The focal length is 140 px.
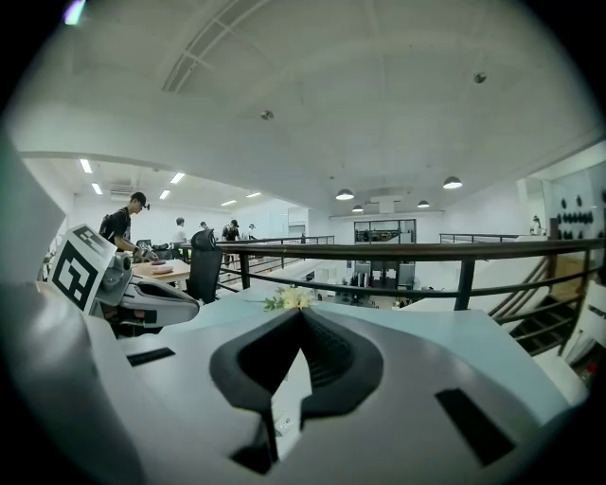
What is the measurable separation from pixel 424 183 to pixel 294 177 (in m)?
5.065

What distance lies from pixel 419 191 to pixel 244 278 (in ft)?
22.268

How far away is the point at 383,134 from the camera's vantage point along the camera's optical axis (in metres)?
2.710

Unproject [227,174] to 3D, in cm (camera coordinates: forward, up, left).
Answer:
(258.3, 134.5, 156.9)

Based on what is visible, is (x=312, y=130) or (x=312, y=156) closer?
(x=312, y=130)

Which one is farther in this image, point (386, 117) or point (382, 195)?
point (382, 195)

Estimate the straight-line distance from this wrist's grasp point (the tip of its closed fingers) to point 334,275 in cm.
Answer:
689.3

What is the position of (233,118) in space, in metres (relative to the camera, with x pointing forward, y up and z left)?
(2.085, 2.329, 1.358)

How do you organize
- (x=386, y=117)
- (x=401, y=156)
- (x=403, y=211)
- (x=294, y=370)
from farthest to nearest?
(x=403, y=211) > (x=401, y=156) > (x=386, y=117) > (x=294, y=370)

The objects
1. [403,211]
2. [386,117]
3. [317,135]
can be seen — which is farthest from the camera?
[403,211]

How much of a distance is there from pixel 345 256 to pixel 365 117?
10.785 ft

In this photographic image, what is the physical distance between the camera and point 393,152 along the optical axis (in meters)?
3.289

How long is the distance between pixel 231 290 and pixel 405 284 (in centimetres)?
727.6

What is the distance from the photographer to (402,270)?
6.023 meters

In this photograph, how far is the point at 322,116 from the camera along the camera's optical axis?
2.399 m

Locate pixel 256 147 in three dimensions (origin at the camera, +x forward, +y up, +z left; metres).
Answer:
(2.752, 2.057, 1.063)

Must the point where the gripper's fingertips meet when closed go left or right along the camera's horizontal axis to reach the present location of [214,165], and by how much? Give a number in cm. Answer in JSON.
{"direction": "left", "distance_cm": 169.9}

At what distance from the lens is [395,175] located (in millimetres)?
4425

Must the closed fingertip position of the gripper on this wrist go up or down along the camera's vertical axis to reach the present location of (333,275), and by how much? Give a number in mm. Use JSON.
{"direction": "down", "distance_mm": 1611}

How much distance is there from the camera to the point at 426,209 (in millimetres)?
5056

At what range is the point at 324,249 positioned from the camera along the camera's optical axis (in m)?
0.733

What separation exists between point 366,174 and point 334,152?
1.722 metres

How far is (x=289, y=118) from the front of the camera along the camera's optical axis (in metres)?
2.434

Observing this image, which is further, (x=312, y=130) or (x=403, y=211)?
(x=403, y=211)

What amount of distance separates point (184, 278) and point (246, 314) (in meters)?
1.156

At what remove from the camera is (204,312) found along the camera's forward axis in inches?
19.78

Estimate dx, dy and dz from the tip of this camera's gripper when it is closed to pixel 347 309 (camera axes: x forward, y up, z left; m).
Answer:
(0.445, -0.236, -0.190)
